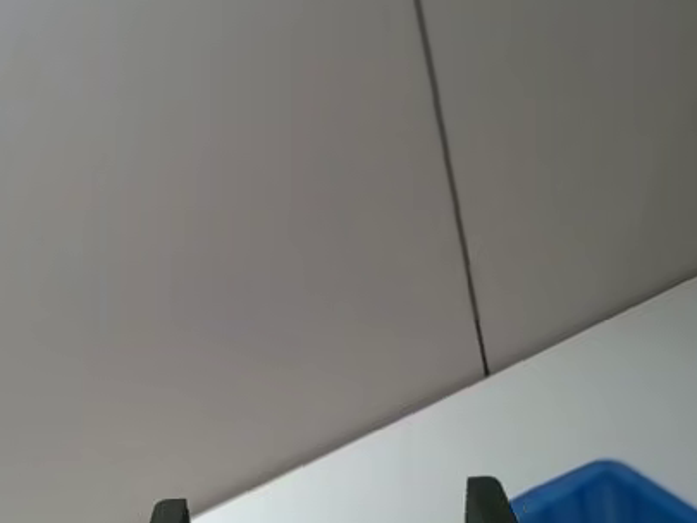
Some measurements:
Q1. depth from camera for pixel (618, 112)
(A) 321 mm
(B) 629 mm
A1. B

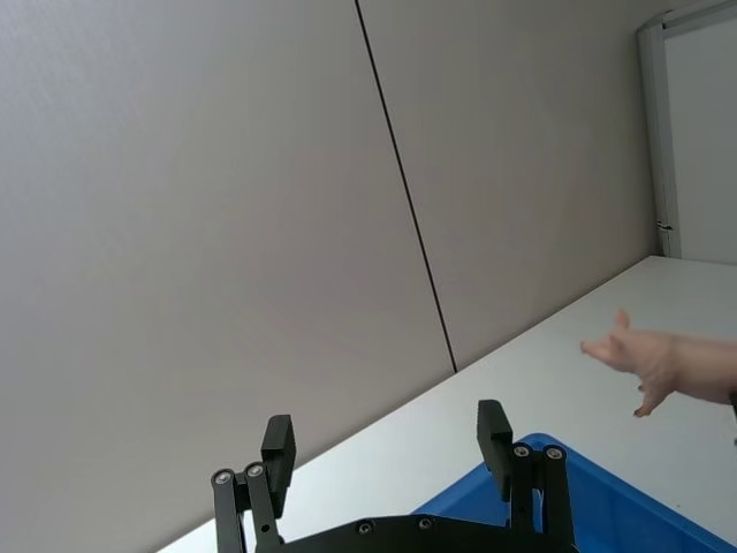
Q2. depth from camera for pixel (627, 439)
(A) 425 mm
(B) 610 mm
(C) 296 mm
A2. A

